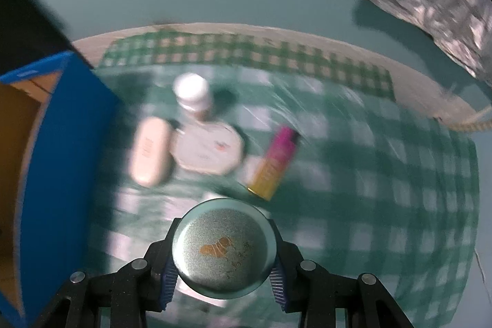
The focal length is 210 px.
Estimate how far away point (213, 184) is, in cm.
21.6
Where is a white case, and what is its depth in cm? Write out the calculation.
Pixel: (149, 152)
Endpoints: (144, 186), (161, 118)
Apparent span = √((161 − 144)² + (186 − 118)²) = 70 px
Actual span ≈ 7.1 cm
Distance = focal length × actual span / apparent span = 210 × 7.1 / 70 = 21.3 cm
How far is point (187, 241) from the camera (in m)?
0.083
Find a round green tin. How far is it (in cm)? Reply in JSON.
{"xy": [225, 252], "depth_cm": 8.0}
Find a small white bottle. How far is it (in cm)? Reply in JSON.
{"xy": [194, 93], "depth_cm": 17.7}
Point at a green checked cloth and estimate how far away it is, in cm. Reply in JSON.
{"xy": [387, 190], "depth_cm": 19.5}
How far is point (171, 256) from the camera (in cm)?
8.6
